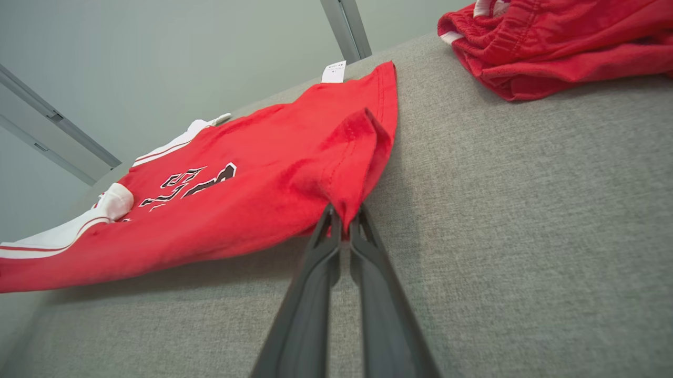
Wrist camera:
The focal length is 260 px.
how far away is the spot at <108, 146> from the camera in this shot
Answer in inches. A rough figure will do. 34 inches.
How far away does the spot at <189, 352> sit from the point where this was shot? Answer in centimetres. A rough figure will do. 15 centimetres.
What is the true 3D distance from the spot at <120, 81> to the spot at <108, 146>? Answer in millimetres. 304 millimetres.
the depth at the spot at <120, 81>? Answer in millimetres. 697 millimetres.
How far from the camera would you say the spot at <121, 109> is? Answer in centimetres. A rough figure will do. 76 centimetres.
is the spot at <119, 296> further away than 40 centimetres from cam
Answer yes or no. No.
